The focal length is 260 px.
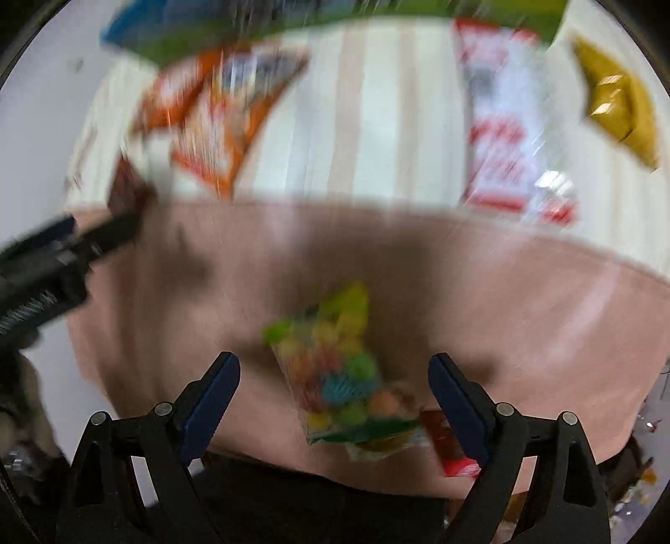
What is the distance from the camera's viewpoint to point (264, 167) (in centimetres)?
14.5

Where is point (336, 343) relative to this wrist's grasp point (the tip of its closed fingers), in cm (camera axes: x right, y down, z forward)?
(0.1, -0.4, 1.2)

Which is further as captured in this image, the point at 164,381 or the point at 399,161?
the point at 164,381

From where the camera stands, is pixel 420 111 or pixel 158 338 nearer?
pixel 420 111

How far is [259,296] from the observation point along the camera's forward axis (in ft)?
0.527

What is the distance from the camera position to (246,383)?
0.611ft

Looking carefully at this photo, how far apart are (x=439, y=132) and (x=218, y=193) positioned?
143mm

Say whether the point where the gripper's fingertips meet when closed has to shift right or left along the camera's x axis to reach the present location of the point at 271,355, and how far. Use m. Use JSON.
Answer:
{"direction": "left", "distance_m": 0.044}

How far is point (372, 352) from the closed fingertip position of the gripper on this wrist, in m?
0.027

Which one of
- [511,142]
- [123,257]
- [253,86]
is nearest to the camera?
[511,142]

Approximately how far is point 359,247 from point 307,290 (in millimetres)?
40

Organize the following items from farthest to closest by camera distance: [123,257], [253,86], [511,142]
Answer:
[123,257] → [253,86] → [511,142]

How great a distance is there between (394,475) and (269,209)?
0.733 feet

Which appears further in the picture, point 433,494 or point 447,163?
point 433,494

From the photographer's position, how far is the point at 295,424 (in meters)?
0.184

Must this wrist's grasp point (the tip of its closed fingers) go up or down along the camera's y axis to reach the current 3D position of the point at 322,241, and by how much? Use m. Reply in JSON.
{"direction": "up", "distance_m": 0.061}

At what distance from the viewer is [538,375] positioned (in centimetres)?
11.5

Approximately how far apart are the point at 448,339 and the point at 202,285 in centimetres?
16.9

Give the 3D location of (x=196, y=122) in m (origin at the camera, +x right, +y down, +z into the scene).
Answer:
(-0.107, -0.127, 0.153)

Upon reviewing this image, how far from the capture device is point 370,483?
17.7cm

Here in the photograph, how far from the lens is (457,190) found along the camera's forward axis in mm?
114

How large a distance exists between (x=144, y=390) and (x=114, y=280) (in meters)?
0.136

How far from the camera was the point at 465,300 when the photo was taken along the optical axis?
0.411 ft

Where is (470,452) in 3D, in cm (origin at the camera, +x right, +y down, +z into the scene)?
(4.5, 5.5, 6.3)

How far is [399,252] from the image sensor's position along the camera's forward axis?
5.15 inches

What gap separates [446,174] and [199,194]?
0.537ft

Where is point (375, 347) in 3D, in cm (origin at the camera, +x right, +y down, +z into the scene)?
(2.4, 3.6, 14.5)
